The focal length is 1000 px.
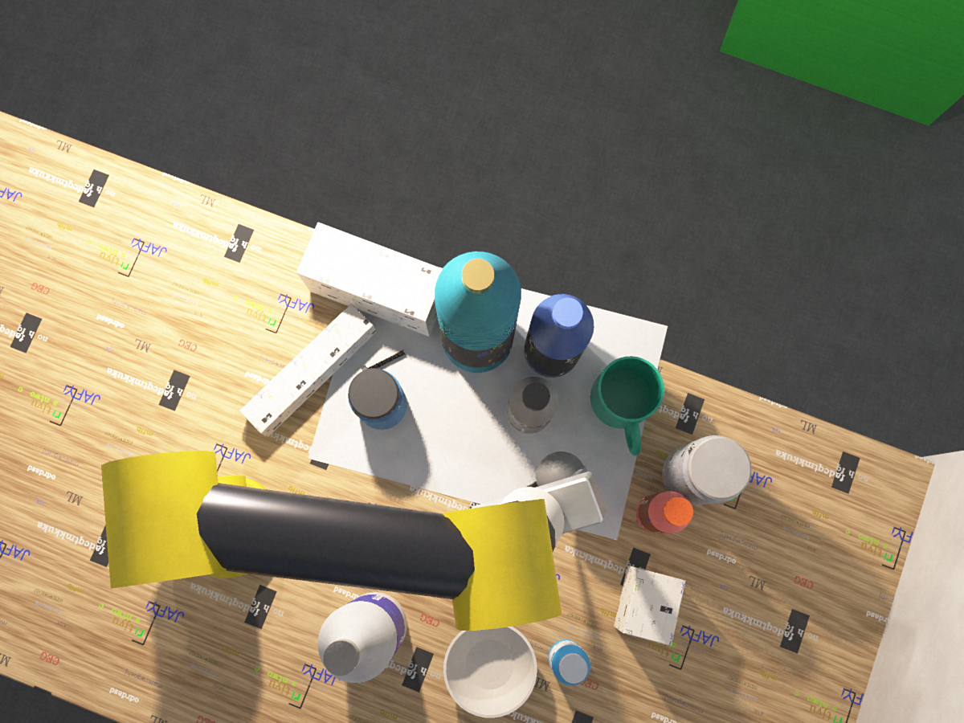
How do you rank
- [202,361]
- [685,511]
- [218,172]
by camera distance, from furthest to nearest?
[218,172], [202,361], [685,511]

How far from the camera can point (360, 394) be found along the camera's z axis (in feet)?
3.64

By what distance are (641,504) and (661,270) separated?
107.5 centimetres

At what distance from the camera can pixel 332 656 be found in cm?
87.5

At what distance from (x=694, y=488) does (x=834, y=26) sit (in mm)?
1322

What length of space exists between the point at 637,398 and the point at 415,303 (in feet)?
0.97

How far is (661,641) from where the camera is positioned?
1.09 m

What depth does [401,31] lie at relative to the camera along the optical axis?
88.47 inches

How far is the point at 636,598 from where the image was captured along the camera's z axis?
3.609 feet

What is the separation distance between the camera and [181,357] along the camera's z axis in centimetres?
122.3

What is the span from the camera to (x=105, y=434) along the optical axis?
47.51 inches

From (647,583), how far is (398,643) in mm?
281

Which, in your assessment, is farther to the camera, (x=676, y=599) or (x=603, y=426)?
(x=603, y=426)

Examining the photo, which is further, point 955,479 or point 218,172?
point 218,172

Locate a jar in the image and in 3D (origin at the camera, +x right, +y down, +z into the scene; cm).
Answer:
(708, 470), at (24.1, 11.6, 106.0)

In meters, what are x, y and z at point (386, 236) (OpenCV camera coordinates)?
(-0.209, -0.272, 2.168)

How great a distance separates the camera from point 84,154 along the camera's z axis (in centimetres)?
126.5

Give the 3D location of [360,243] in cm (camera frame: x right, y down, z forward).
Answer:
(-14.1, -13.7, 115.1)
